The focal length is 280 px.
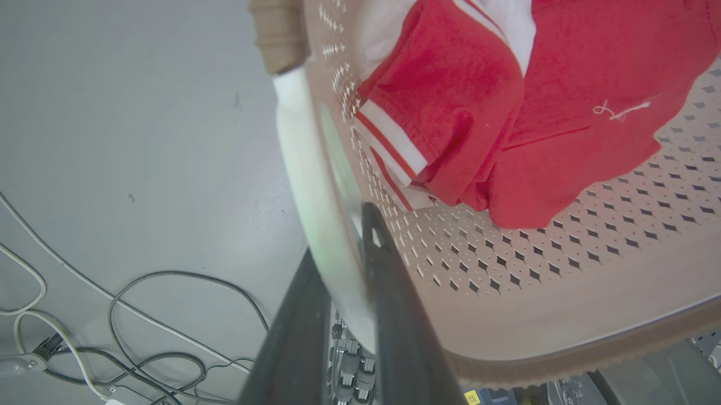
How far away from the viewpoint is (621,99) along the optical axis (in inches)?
6.99

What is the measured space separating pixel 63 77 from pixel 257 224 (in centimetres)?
36.6

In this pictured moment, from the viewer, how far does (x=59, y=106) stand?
408 millimetres

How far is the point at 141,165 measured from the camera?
441 mm

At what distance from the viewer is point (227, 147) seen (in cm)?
42.8

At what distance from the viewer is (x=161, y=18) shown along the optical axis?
0.364 meters

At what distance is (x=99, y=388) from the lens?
0.583 metres

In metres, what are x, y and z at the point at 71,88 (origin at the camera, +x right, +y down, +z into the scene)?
(-0.439, -0.164, 0.398)

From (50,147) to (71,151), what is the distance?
37 mm

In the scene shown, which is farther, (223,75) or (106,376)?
(106,376)

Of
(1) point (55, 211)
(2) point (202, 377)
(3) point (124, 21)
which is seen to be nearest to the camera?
(3) point (124, 21)

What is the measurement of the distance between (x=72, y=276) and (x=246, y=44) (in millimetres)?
559

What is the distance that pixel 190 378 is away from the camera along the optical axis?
23.95 inches

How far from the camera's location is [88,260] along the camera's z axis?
0.509m

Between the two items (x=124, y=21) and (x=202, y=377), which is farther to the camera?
(x=202, y=377)

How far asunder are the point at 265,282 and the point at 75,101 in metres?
0.419

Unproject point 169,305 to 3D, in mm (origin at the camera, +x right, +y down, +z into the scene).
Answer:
(-375, 222, 539)

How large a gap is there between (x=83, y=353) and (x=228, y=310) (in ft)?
1.305

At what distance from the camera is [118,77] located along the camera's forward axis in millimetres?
393

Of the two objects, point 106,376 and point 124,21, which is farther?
point 106,376

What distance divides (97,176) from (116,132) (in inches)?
3.65

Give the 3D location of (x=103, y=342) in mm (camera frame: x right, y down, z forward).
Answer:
(-556, 325, 574)

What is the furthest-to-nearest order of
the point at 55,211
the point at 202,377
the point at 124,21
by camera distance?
the point at 202,377 → the point at 55,211 → the point at 124,21
